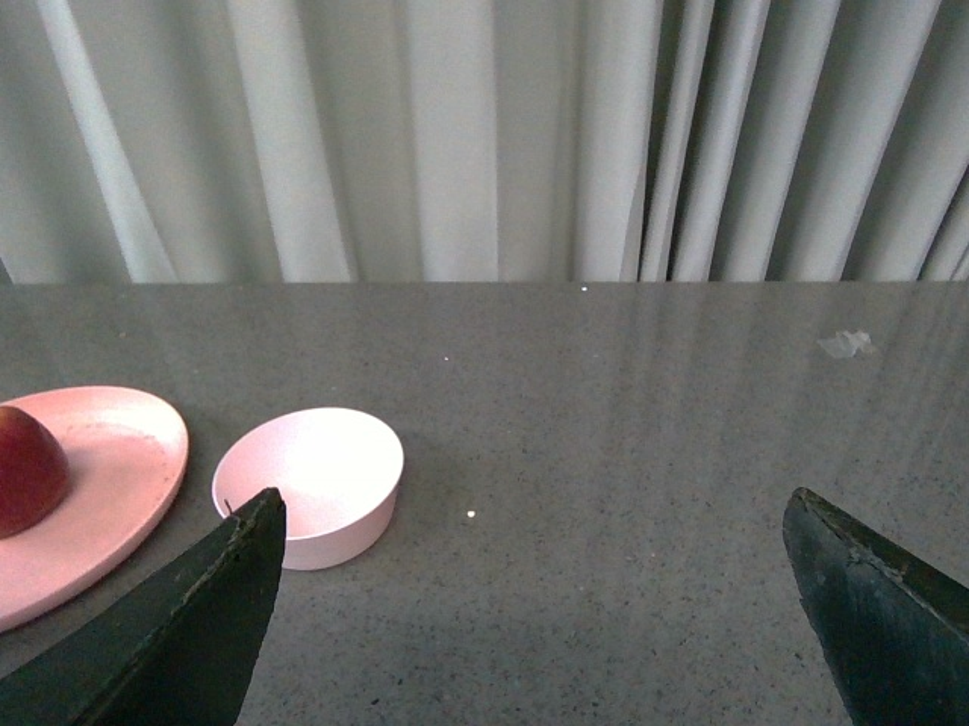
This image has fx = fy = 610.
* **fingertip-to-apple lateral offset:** Left by 12.0 inches
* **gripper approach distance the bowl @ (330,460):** 10.9 inches
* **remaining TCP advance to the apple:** 9.0 inches
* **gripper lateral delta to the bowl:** Left by 4.8 inches
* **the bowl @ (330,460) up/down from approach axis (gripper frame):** Down by 8.3 inches
